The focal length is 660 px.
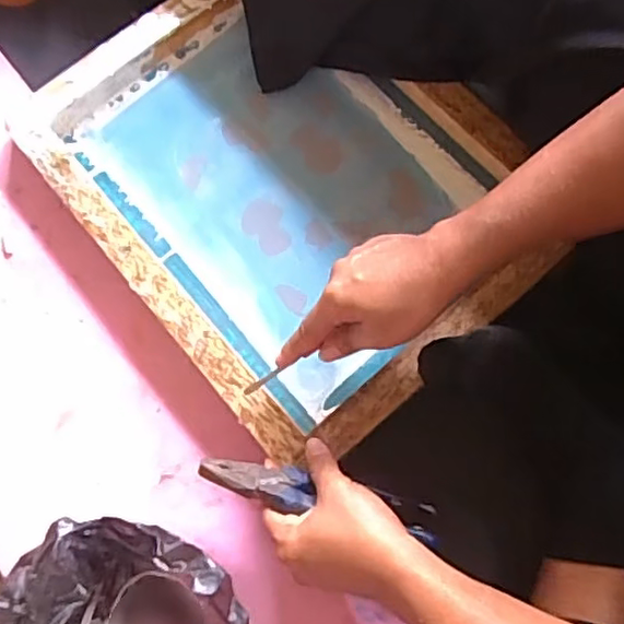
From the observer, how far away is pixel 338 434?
22.91 inches

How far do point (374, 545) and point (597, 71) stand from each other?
38.8 centimetres

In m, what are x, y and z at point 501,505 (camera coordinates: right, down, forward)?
(0.152, 0.152, 0.547)

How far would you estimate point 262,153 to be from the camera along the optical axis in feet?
2.164

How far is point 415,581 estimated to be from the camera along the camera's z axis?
0.458 metres

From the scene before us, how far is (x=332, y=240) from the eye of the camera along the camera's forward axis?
647mm

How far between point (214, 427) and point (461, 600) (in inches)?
10.30

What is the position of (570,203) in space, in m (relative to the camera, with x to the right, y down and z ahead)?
(0.174, -0.073, 0.435)

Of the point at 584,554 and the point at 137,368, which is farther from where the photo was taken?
the point at 137,368

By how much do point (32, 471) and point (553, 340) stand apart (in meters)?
0.473

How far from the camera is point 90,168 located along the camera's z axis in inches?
26.55

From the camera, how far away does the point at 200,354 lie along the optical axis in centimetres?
60.0

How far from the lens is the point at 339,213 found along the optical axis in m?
0.650

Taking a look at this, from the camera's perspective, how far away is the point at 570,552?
524mm

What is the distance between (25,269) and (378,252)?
1.192ft

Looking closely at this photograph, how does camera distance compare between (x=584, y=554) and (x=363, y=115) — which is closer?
(x=584, y=554)

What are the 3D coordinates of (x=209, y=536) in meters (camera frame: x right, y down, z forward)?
(-0.089, 0.192, 0.607)

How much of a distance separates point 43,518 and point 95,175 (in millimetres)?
326

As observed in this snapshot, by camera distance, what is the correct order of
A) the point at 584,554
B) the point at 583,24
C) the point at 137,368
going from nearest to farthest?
1. the point at 583,24
2. the point at 584,554
3. the point at 137,368

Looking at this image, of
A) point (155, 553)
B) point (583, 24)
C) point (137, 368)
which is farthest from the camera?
point (137, 368)

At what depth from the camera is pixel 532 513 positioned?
1.766ft

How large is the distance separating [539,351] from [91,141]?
1.591 feet

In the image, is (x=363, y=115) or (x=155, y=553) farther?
(x=363, y=115)
